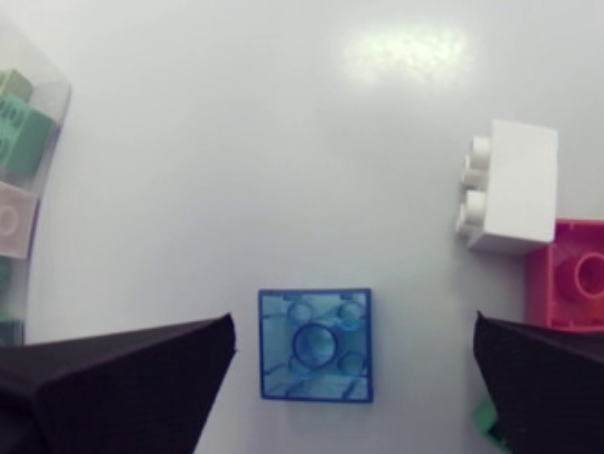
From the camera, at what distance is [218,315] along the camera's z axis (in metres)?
0.141

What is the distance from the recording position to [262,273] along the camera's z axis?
139 mm

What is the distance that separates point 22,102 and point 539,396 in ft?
0.709

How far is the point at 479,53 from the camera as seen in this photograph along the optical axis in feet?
0.439

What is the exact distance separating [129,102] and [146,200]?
0.049 meters

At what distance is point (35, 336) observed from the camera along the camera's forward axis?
16.2cm

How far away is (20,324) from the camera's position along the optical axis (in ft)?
0.528

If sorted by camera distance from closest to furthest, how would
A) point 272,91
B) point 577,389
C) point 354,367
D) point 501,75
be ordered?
point 577,389 → point 354,367 → point 501,75 → point 272,91

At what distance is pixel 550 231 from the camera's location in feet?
0.294

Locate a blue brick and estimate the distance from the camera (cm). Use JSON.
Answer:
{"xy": [318, 345], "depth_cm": 11.0}

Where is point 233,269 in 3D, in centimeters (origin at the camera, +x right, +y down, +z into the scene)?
(-2.4, 1.5, 14.2)

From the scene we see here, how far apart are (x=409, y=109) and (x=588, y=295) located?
0.086m

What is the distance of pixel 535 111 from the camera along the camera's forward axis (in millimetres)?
125

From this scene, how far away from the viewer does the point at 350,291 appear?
10.9 centimetres

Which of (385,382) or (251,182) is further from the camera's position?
(251,182)

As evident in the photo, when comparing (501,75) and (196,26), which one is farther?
(196,26)

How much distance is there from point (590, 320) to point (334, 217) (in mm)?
88

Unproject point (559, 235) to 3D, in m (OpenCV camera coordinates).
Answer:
(0.072, 0.003, 0.100)
